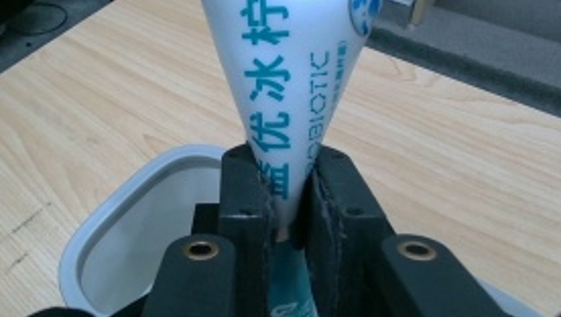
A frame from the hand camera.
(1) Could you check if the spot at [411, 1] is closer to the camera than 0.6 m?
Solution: No
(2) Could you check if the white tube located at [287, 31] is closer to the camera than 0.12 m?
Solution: Yes
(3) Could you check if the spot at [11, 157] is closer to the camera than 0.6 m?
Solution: Yes
